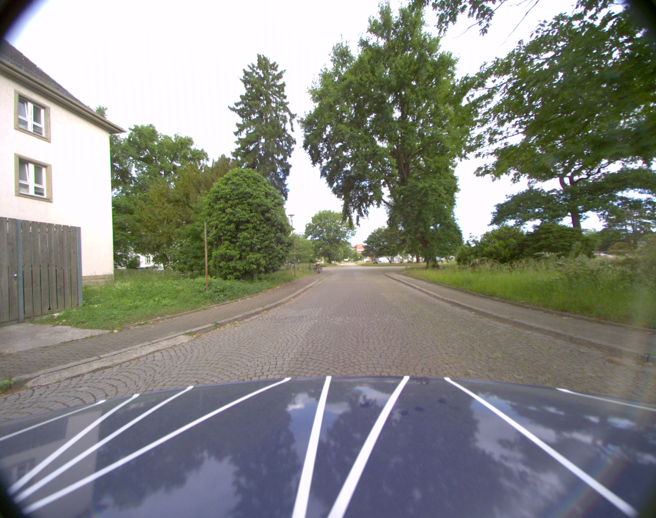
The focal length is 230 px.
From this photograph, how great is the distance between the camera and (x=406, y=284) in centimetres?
1477

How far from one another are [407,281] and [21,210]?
74.3 ft

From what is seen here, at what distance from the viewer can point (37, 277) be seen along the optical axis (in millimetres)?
5937

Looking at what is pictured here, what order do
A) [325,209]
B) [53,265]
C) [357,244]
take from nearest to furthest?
[53,265]
[325,209]
[357,244]

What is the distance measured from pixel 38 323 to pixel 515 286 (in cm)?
1401

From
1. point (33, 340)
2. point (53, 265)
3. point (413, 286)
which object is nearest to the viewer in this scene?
point (33, 340)

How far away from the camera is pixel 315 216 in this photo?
76.2 m

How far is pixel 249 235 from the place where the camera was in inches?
487

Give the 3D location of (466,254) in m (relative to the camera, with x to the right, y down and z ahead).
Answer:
(11.23, -0.56, 18.87)

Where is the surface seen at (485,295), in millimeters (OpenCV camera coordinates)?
(5929, 1267, 8739)

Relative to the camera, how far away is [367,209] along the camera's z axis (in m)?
36.3

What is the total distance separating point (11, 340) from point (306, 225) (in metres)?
70.7

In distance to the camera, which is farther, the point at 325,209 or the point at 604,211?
the point at 325,209

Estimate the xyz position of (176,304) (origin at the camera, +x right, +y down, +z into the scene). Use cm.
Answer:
(-489, 139, 737)

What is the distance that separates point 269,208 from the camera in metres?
12.6

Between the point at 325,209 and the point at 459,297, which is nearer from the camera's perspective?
the point at 459,297

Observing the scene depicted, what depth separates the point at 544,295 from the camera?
7.37 meters

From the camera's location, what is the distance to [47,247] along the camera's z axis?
613 cm

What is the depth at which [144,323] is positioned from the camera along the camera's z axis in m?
6.01

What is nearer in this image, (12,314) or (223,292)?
(12,314)

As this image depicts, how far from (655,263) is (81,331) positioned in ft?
54.1

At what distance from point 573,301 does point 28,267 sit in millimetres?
14056

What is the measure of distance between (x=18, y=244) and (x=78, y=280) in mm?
1502
